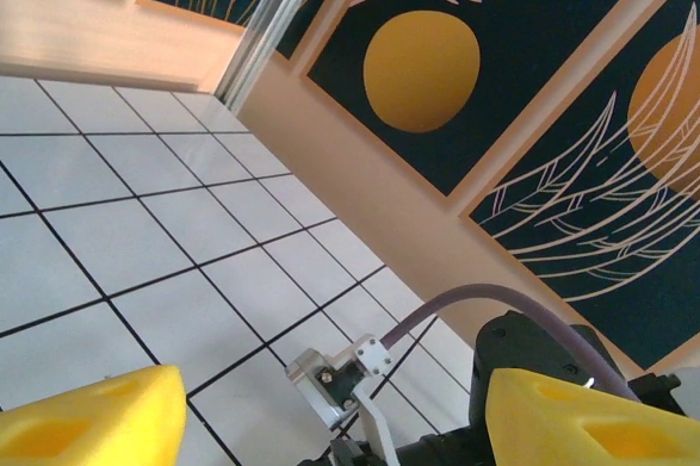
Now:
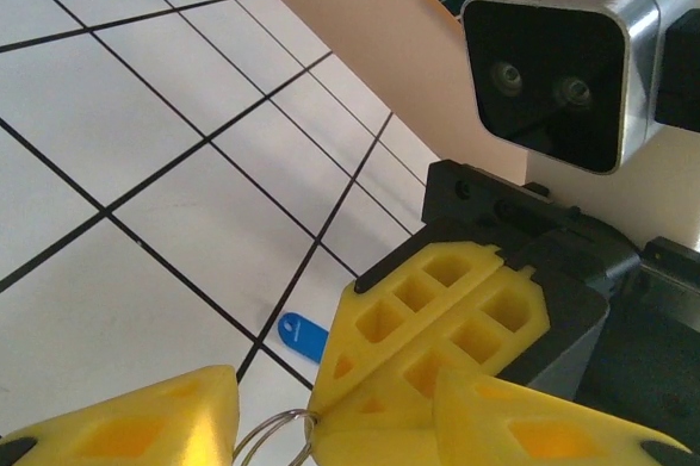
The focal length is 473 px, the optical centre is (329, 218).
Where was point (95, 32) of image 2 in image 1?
[202, 268]
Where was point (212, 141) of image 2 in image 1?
[270, 346]
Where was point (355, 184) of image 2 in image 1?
[388, 382]
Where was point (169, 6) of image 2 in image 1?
[255, 242]
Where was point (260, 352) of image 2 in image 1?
out of view
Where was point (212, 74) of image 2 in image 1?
[279, 292]
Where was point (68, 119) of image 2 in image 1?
[173, 331]
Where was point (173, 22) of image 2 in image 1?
[257, 254]
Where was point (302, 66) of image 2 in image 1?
[355, 280]
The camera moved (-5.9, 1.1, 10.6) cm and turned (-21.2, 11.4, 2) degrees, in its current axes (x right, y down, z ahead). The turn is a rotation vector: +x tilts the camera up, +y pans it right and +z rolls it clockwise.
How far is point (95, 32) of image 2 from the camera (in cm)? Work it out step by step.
In image 1: (202, 268)
Lens distortion: small
Corrected for the turn = (202, 268) rotated by (21.2, -11.4, -2) degrees = (86, 93)
Disparity in y = 93 − 32 = 61 px
Pixels from centre = 93 − 218 = -125 px
Depth = (focal length × move down − pixels from centre × move ahead) / disparity = (473 × 1.1 − (-125) × 10.6) / 61 = (520.3 − (-1325)) / 61 = 1845.3 / 61 = 30.3 cm
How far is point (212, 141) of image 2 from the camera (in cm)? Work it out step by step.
In image 1: (270, 346)
Lens distortion: small
Corrected for the turn = (270, 346) rotated by (21.2, -11.4, -2) degrees = (175, 173)
Disparity in x = 175 − 212 = -37 px
Pixels from centre = 175 − 329 = -154 px
Depth = (focal length × move right − pixels from centre × move ahead) / disparity = (473 × (-5.9) − (-154) × 10.6) / (-37) = (-2790.7 − (-1632.4)) / (-37) = -1158.3 / (-37) = 31.3 cm
